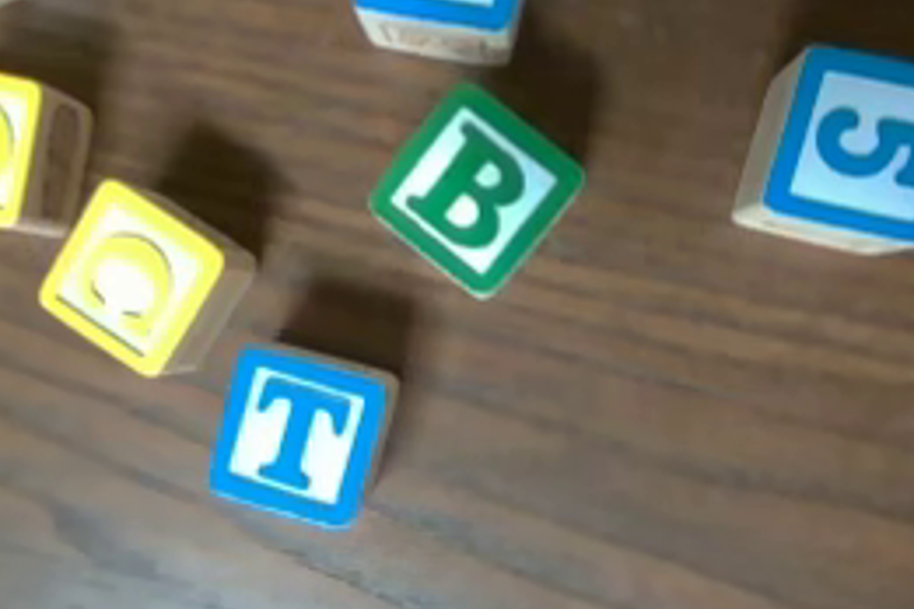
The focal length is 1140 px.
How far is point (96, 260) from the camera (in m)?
0.227
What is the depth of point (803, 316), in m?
0.231
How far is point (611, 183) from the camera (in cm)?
23.6
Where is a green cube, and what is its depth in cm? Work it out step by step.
Pixel: (474, 194)
Endpoints: (424, 258), (527, 125)
Apparent size = sqrt((527 - 424)**2 + (258 - 125)**2) = 168 px
True size ~ 3.1 cm
Depth = focal length * true size / apparent size = 1140 * 3.1 / 168 = 21.0 cm
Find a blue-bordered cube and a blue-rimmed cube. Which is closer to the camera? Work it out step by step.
Blue-bordered cube: at (313, 404), depth ~ 22.2 cm
Blue-rimmed cube: at (863, 117), depth ~ 19.8 cm
Comparison: 19.8 < 22.2
Answer: blue-rimmed cube
